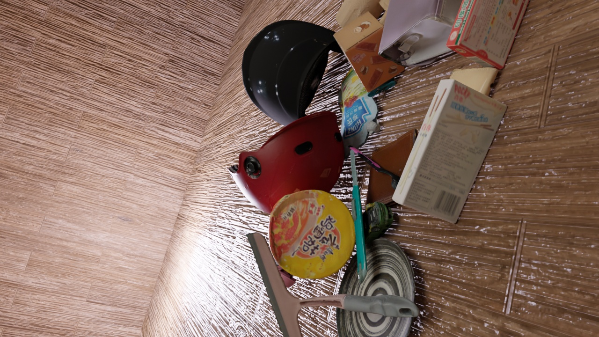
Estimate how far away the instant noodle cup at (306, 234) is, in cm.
71.4
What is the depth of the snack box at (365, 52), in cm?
76.6
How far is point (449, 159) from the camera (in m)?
0.503
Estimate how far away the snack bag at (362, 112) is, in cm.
83.0
